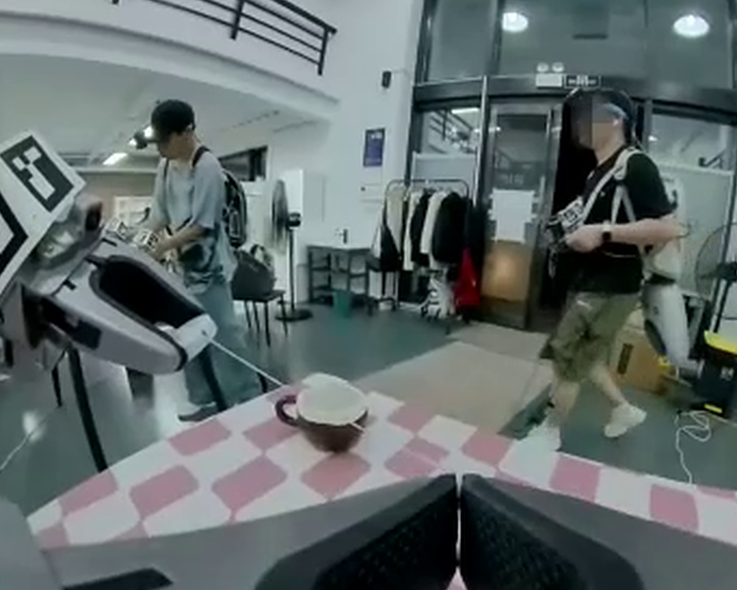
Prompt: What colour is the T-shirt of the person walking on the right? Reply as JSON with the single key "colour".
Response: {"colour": "black"}

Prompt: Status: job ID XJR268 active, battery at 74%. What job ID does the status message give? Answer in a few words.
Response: Job ID XJR268

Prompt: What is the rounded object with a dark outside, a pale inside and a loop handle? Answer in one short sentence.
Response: It is a cup.

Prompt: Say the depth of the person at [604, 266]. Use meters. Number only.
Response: 1.02

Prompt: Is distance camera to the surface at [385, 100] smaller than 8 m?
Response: Yes

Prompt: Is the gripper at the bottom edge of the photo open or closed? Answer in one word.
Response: Closed

